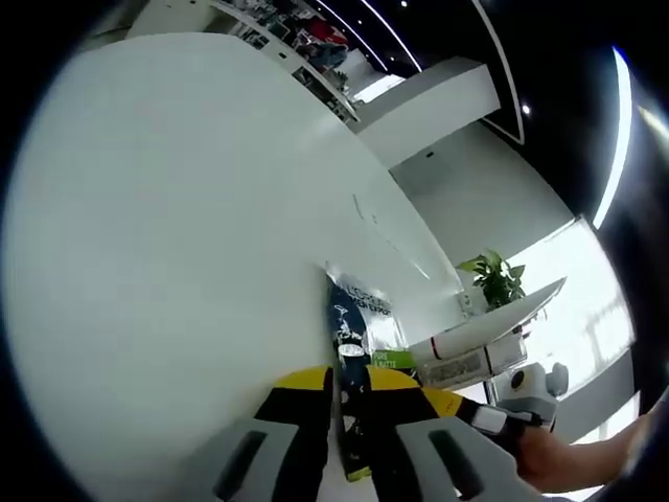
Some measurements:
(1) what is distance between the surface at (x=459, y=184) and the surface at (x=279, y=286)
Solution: 3158 mm
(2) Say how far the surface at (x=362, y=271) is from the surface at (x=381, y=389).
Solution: 153 mm
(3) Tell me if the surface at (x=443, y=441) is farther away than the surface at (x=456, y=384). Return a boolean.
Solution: false
